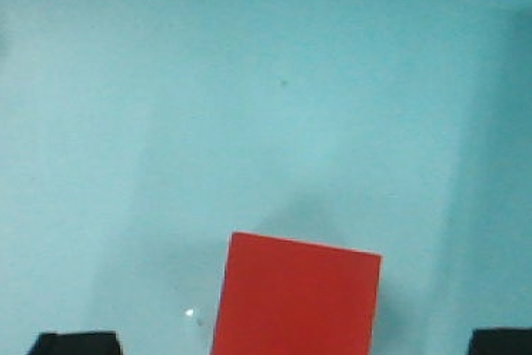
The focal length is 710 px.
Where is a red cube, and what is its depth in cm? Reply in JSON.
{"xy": [295, 319], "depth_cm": 15.8}
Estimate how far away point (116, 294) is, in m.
0.193
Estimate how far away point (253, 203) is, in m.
0.198
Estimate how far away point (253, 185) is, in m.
0.199
